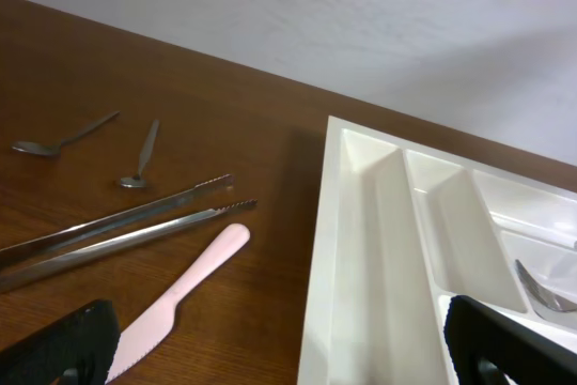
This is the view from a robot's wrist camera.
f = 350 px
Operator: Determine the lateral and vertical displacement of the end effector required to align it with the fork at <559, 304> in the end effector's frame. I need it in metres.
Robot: Right by 0.273 meters; down by 0.176 meters
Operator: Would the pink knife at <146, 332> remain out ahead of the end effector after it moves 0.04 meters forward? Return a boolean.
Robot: True
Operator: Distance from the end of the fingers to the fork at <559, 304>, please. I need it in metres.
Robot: 0.375 meters
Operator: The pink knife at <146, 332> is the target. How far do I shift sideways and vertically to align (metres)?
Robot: Left by 0.088 meters; down by 0.106 meters
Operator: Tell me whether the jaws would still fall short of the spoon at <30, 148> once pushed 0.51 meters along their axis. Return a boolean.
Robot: False
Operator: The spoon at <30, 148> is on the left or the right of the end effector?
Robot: Left
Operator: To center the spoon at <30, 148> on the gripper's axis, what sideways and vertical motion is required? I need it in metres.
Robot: Left by 0.237 meters; down by 0.031 meters
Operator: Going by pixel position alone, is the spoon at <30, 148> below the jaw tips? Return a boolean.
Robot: False
